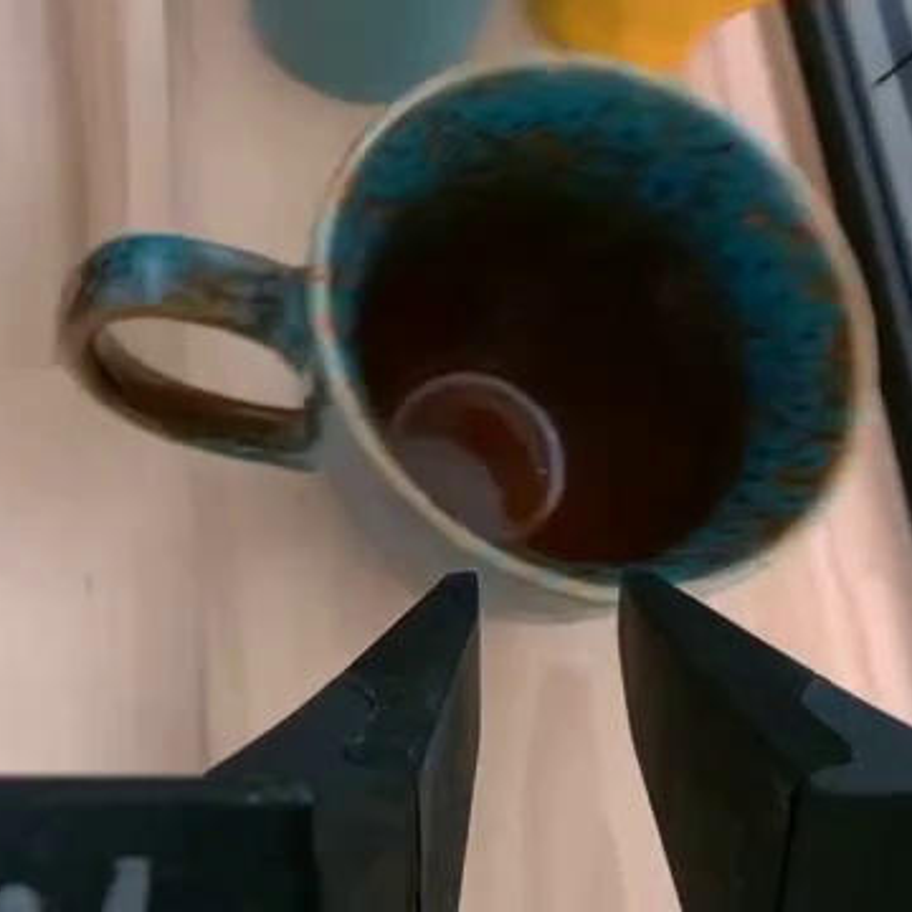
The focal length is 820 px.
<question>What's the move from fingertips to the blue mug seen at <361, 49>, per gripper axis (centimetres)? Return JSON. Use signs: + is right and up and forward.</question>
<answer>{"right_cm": -4.7, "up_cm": 8.5, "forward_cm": 18.2}</answer>
